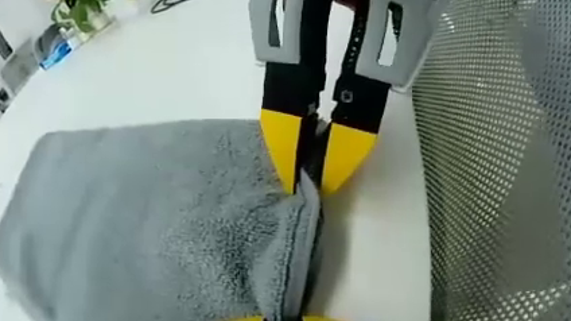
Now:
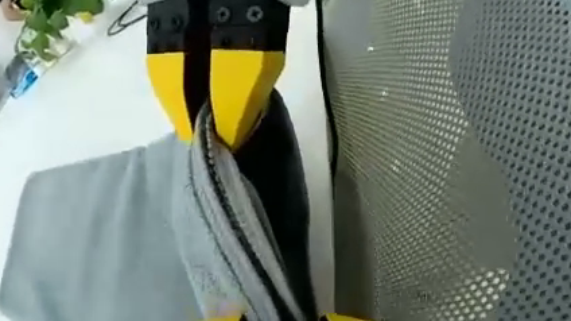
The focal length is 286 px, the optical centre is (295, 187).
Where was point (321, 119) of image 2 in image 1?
[406, 104]
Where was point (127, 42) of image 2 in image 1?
[171, 22]
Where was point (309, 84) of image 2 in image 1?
hidden
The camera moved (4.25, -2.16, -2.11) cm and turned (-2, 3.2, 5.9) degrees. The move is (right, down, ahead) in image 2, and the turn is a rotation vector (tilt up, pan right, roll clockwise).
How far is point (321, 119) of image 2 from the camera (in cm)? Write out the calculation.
Same point in image 1: (406, 104)
Lens distortion: too large to triangulate
Estimated depth: about 21.0 cm
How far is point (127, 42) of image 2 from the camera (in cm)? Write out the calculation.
Same point in image 1: (171, 22)
Lens distortion: too large to triangulate
Estimated depth: about 40.4 cm
